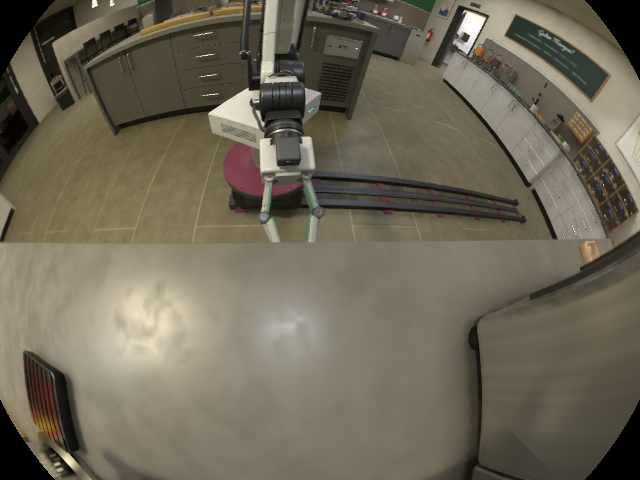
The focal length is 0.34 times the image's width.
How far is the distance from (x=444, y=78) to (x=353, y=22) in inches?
153.30

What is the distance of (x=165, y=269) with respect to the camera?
152 mm

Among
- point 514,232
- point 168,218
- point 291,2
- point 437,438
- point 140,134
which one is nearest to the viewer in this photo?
point 437,438

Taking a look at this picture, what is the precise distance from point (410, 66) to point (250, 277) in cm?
524.6

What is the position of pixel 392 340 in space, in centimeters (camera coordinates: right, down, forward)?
(6.0, 8.3, 15.8)

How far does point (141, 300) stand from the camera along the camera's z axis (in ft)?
0.445

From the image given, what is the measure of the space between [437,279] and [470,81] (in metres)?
4.631

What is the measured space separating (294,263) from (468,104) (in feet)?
15.278

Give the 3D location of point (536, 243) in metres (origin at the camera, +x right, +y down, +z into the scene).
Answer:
(0.396, 0.006, 0.252)

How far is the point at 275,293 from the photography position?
16.1 cm

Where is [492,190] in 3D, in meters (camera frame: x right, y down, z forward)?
(1.808, -0.519, 1.712)

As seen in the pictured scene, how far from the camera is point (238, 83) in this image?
4.278 ft

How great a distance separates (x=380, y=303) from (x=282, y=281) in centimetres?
8.3

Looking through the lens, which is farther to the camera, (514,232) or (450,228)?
(514,232)

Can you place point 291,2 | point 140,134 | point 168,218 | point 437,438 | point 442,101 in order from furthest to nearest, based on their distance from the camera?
point 442,101, point 140,134, point 168,218, point 291,2, point 437,438

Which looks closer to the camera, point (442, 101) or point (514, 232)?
point (514, 232)

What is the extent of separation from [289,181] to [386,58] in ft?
15.963

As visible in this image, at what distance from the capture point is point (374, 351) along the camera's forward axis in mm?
152

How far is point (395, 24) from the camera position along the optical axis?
2.458 m

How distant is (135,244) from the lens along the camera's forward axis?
15.5 cm

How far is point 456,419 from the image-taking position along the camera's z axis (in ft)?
0.415

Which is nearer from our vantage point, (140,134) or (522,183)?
(140,134)

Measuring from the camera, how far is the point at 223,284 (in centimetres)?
15.7
